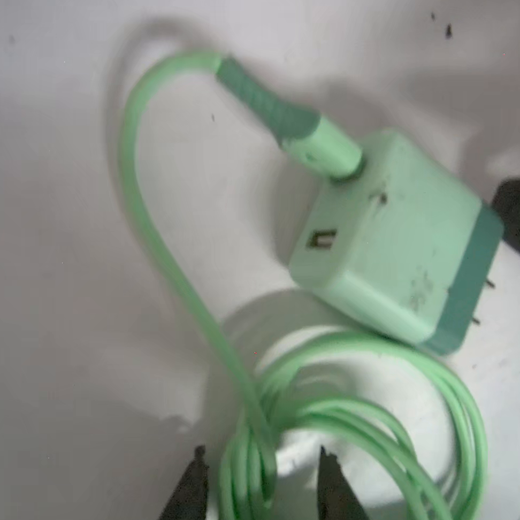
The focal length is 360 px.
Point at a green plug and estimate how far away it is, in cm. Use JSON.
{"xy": [309, 136], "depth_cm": 8.4}
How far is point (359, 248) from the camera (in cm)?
8.2
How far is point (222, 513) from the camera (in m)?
0.09
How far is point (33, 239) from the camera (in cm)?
8.0
